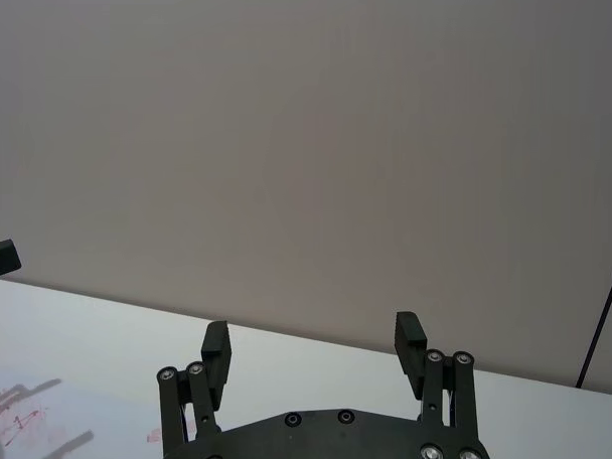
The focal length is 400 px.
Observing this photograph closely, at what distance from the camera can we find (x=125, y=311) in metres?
0.491

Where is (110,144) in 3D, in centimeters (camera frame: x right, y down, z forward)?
(-21.5, -9.3, 42.9)

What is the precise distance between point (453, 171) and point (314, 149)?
12.5cm

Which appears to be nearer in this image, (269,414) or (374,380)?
(269,414)

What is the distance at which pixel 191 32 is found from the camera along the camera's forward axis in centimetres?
35.3

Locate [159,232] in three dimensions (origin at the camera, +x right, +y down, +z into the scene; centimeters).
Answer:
(-17.2, 0.3, 46.2)

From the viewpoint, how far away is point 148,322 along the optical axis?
18.66 inches

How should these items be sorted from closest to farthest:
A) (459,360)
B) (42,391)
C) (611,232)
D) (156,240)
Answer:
1. (459,360)
2. (611,232)
3. (42,391)
4. (156,240)

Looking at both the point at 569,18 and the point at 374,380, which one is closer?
the point at 569,18

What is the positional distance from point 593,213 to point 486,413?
20.0 cm

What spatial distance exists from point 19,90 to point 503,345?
0.586 meters

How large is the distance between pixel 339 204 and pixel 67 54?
0.315 meters

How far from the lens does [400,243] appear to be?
15.28 inches

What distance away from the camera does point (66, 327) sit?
462 millimetres

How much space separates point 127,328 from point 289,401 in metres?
0.218

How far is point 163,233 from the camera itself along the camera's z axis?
1.513 ft

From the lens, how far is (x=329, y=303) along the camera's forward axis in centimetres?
44.0

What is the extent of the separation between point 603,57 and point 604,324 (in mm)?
236

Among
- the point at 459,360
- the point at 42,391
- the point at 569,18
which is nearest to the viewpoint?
the point at 459,360

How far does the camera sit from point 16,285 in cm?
53.9

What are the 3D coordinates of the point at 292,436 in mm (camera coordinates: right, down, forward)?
(-3, 51, 97)

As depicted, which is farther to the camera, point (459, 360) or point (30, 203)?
point (30, 203)

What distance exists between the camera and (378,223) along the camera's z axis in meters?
0.385
